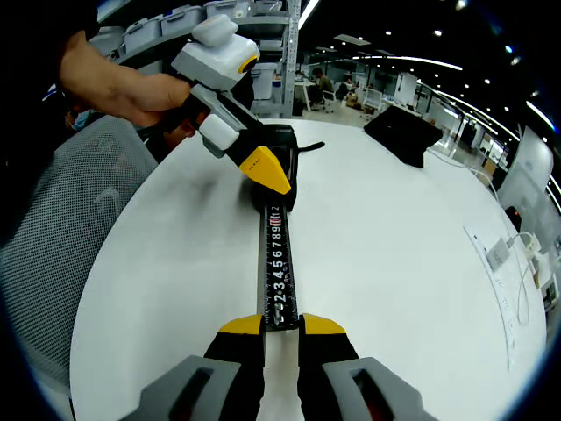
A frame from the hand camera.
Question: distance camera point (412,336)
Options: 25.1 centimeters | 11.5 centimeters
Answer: 11.5 centimeters

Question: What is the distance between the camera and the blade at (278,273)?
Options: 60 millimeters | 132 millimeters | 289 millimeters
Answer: 132 millimeters

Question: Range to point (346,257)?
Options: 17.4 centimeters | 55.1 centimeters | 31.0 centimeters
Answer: 17.4 centimeters

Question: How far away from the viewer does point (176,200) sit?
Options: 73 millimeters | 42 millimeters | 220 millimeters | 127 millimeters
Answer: 220 millimeters

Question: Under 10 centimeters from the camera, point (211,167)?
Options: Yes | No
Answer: No

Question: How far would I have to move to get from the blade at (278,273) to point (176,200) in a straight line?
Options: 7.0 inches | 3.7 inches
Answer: 7.0 inches

